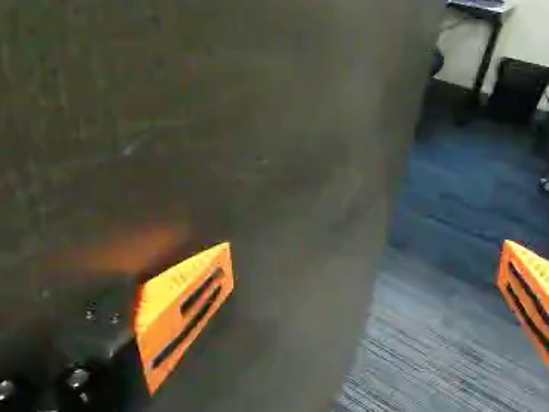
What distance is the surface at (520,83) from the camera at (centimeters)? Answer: Roughly 216.3 cm from the viewpoint.
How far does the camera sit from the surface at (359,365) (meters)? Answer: The camera is 1.030 m from the surface at (359,365).
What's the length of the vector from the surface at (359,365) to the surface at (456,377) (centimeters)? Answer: It comes to 27.8 cm.
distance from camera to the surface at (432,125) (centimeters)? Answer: The camera is 223.5 cm from the surface at (432,125).
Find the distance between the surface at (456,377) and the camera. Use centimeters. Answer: Looks like 98.3 cm.
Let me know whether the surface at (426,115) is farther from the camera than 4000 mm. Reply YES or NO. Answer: NO
